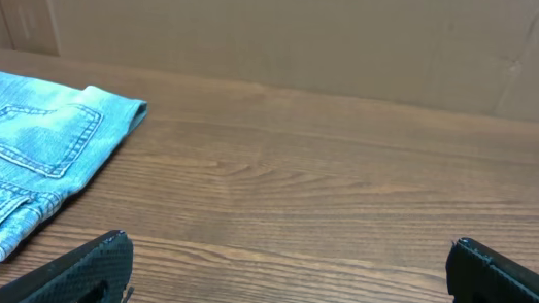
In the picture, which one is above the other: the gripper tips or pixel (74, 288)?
the gripper tips
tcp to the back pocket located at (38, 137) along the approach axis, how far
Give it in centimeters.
~23.2 centimeters
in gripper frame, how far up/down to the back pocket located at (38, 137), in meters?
0.083 meters down
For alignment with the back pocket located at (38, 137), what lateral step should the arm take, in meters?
0.262 meters left
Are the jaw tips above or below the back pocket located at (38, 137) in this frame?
below
